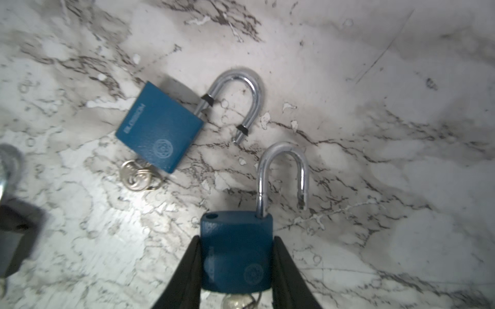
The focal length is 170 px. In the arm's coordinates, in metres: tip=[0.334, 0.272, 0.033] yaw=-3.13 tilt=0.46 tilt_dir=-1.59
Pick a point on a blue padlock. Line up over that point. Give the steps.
Blue padlock: at (235, 256)
Spot straight below the gripper: (238, 246)
Error right in the image ≈ -0.002 m
Error up in the image ≈ 0.002 m
Image right, in the arm's axes = (cos(yaw), sin(yaw)) = (cos(-3.13), sin(-3.13)) = (-1.000, -0.012)
Image up, in the arm's axes = (-sin(yaw), cos(yaw)) = (0.012, -1.000)
Move = error right × image right + error up × image up = -0.002 × (-1.000, -0.012) + 0.002 × (0.012, -1.000) = (0.002, -0.002) m
Target = tip + move = (0.334, 0.272) + (0.002, -0.002) = (0.336, 0.270) m
Length of the move = √(0.002² + (-0.002)²) = 0.003 m
Lined up before moving (within 0.02 m)? 0.003 < 0.02, so yes
